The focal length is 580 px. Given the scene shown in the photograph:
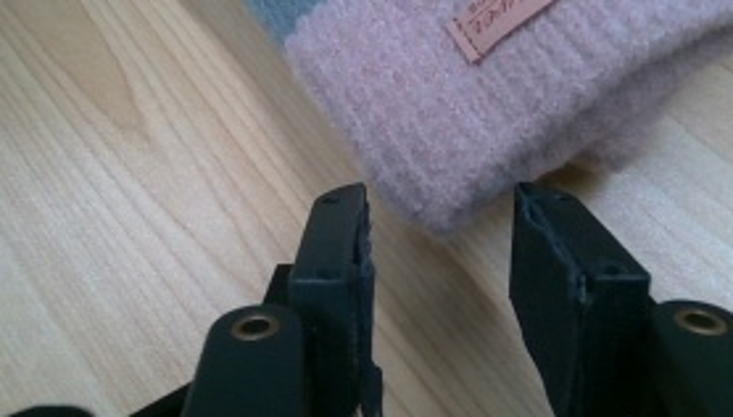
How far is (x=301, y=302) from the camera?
0.07 metres

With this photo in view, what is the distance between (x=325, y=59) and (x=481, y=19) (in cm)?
3.2

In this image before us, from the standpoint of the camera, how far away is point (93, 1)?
0.15 meters

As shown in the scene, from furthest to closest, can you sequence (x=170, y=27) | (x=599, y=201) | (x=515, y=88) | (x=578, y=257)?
(x=170, y=27), (x=599, y=201), (x=515, y=88), (x=578, y=257)

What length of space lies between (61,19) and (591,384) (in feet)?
0.49

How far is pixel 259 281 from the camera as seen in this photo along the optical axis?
0.410ft

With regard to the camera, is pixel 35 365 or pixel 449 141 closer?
pixel 449 141

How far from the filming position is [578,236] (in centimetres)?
7.7

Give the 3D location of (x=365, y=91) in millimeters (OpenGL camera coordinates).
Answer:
(0, 23, -110)

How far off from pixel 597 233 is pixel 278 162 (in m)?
0.08

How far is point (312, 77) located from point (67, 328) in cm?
7.5

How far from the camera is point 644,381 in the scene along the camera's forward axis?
6.9 centimetres

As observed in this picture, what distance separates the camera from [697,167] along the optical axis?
12.3 cm

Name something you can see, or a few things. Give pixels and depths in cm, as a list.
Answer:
- pink cuff (570, 43): 9.7 cm

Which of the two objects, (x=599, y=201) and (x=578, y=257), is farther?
(x=599, y=201)

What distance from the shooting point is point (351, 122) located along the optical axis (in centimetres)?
11.2

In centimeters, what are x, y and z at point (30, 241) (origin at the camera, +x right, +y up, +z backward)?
(-7.5, -0.7, -13.2)

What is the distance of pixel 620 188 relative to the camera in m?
0.12
